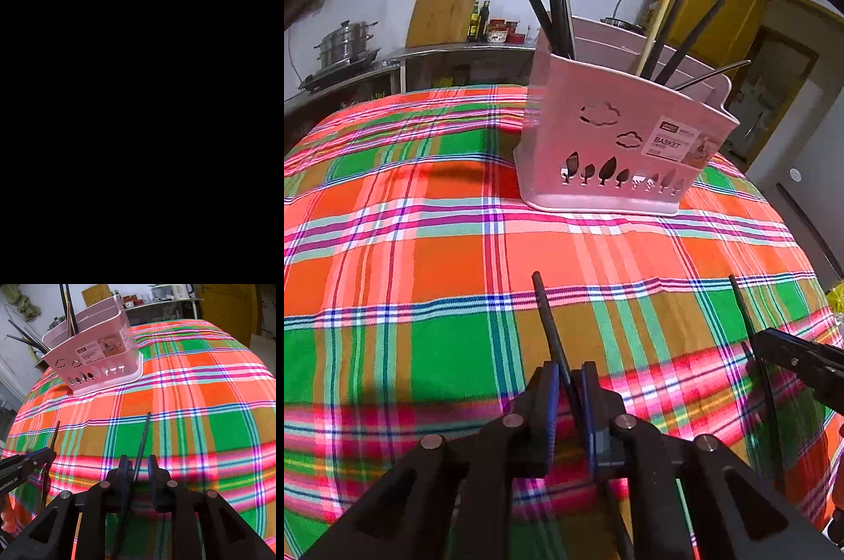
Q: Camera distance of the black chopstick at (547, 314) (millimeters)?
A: 140 mm.
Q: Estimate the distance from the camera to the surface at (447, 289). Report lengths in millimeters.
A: 134 mm.
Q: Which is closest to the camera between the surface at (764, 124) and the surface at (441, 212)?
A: The surface at (441, 212).
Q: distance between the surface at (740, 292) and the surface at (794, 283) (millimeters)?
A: 124 mm.
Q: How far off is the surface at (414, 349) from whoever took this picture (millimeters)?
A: 113 mm.
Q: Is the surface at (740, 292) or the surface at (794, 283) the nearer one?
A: The surface at (740, 292).
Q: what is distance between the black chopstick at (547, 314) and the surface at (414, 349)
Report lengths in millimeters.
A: 73 mm.
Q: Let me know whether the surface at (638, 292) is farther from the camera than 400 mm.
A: No.
